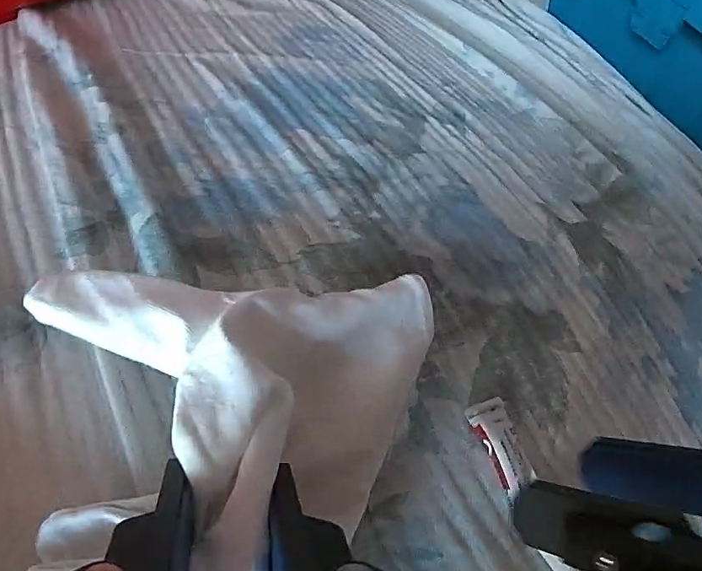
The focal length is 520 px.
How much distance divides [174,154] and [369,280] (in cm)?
10.2

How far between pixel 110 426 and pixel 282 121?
6.93 inches

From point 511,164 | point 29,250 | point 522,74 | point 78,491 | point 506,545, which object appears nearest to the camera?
point 78,491

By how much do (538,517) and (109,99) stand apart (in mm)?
258

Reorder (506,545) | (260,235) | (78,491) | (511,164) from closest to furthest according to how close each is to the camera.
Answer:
(78,491), (506,545), (260,235), (511,164)

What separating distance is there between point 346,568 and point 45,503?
86mm

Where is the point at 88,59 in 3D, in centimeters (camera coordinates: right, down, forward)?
(-14.7, -14.2, 26.2)

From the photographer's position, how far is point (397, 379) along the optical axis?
0.466 ft

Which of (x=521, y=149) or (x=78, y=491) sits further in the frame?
(x=521, y=149)

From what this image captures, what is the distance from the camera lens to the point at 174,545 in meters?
0.078

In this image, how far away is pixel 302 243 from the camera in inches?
7.75

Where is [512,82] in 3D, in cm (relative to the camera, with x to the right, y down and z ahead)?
(13.1, -15.5, 36.7)

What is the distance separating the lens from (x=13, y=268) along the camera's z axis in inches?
6.06

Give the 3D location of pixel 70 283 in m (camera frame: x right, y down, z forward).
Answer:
(-0.072, -0.002, 0.121)

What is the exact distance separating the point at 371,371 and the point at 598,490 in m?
0.084

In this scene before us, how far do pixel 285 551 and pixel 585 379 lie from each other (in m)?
0.154

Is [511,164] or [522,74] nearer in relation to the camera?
[511,164]

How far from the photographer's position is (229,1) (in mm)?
358

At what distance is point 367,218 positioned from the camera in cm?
21.6

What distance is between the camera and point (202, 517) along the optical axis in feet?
0.311

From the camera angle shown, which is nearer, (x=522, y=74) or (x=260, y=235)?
(x=260, y=235)

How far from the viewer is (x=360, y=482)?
0.420 ft

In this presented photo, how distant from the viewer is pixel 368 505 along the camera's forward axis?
0.451 ft
